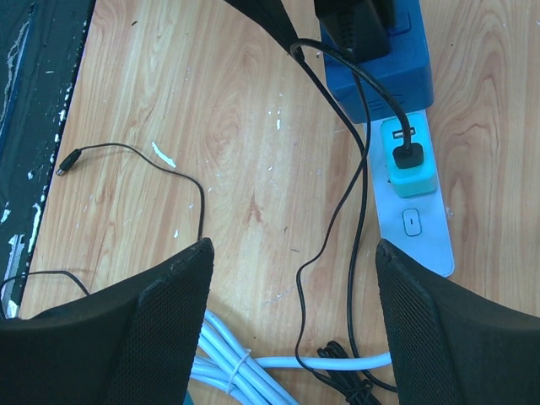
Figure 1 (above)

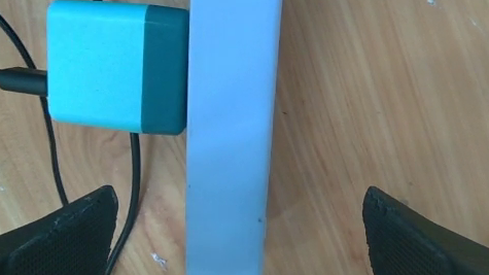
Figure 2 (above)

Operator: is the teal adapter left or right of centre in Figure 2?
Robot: left
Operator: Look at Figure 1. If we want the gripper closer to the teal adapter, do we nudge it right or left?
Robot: right
